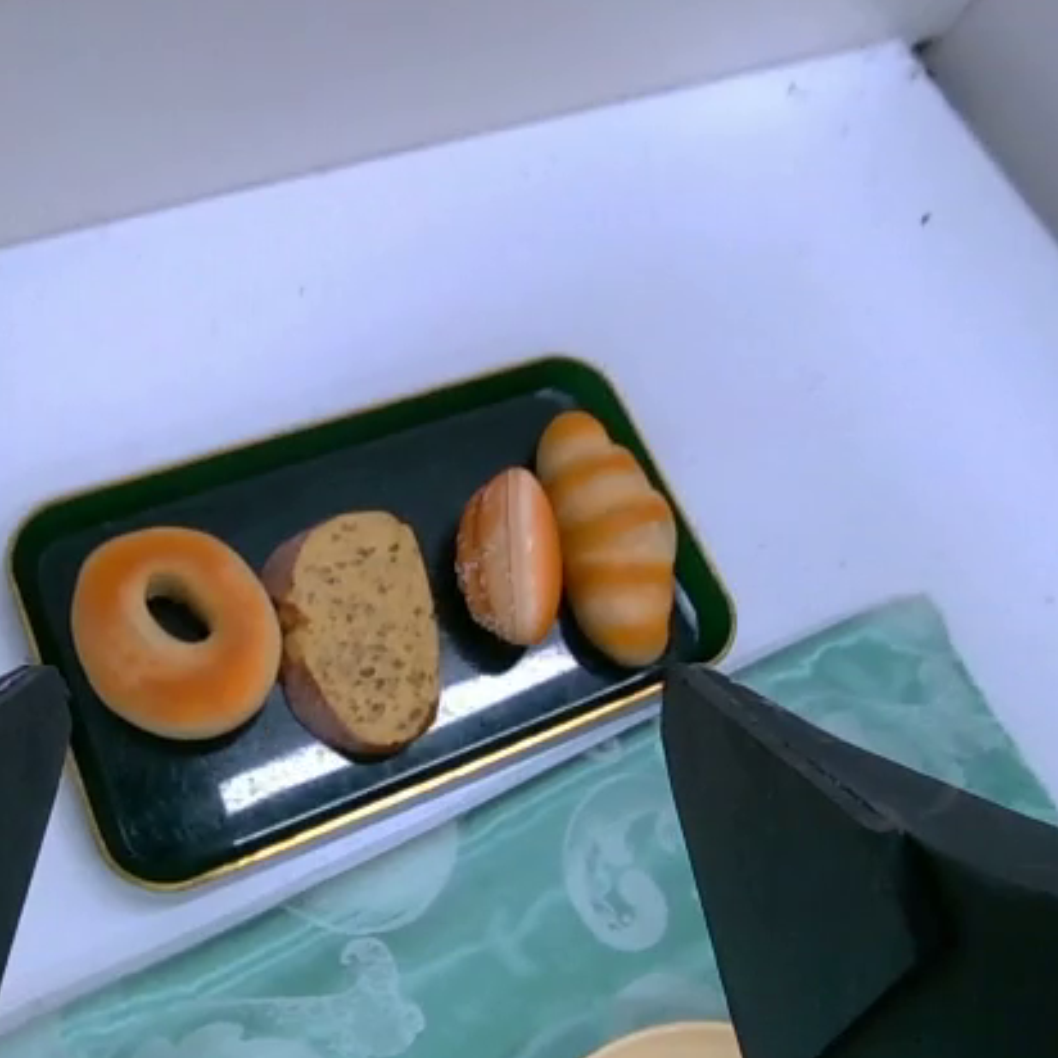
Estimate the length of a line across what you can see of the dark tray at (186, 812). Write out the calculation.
Actual size ≈ 18.2 cm
Edge pixels: (315, 425), (436, 785)
Size in the image = √((436 − 315)² + (785 − 425)²) = 380 px
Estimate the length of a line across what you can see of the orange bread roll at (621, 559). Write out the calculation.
Actual size ≈ 12.7 cm
Edge pixels: (586, 415), (647, 664)
Size in the image = √((647 − 586)² + (664 − 415)²) = 256 px
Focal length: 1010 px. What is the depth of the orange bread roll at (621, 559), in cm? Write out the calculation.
Distance from the camera = focal length × actual size / size in the image = 1010 × 12.7 / 256 = 50.1 cm
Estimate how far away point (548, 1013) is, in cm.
42.2
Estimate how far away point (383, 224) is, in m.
0.562
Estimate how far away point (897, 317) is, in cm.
60.5
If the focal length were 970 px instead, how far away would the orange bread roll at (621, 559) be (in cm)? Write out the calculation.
Distance from the camera = focal length × actual size / size in the image = 970 × 12.7 / 256 = 48.1 cm
